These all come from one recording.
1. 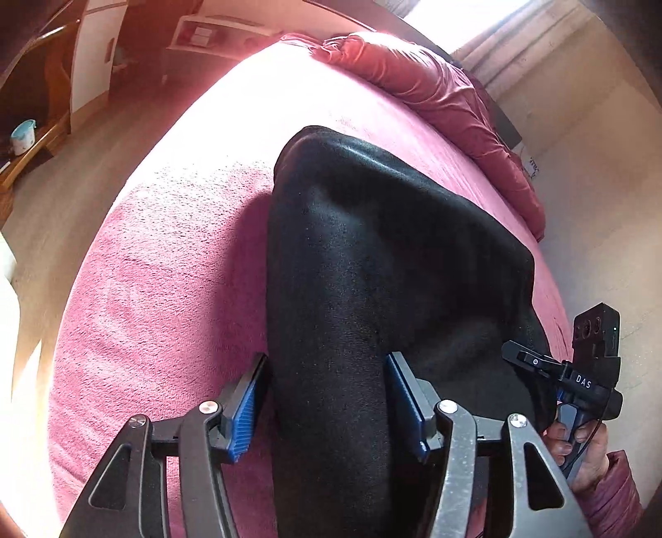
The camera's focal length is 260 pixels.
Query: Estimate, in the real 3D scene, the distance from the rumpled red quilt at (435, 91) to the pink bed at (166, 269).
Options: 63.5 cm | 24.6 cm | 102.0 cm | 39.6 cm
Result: 102.0 cm
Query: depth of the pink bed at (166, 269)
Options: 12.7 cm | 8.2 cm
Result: 12.7 cm
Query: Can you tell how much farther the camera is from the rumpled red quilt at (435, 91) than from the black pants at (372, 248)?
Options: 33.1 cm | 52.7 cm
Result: 52.7 cm
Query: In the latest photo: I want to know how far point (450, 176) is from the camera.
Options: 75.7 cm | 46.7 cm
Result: 46.7 cm
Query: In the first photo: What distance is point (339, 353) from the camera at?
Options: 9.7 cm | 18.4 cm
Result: 9.7 cm
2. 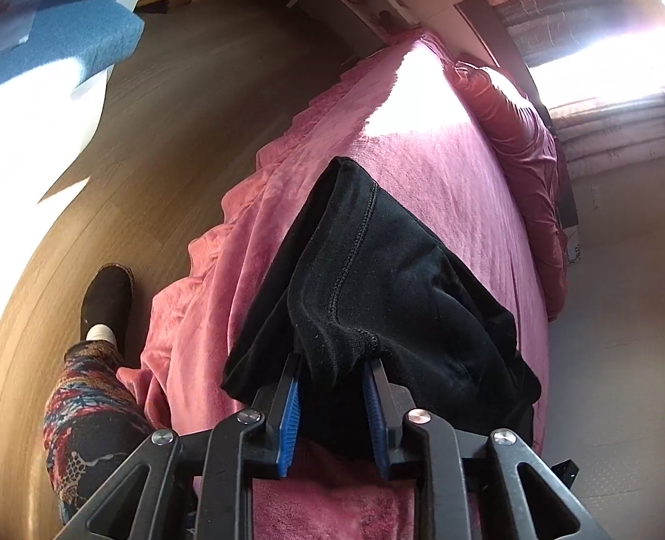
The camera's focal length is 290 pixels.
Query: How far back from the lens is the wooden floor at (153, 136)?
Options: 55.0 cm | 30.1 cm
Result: 55.0 cm
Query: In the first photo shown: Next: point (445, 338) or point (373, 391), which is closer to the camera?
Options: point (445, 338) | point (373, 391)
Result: point (373, 391)
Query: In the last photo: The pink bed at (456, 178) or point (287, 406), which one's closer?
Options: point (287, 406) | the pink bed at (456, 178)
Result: point (287, 406)
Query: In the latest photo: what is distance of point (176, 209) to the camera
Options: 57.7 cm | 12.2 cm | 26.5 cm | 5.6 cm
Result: 57.7 cm
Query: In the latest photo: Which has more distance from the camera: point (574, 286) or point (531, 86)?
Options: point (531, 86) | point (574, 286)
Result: point (574, 286)
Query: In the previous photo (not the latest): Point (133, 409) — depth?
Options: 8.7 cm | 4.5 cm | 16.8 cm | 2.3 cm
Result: 8.7 cm
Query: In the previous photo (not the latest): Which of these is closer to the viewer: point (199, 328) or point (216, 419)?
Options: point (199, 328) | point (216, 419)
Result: point (216, 419)
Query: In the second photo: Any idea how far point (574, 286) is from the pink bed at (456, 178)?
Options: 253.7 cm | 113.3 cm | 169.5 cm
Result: 253.7 cm
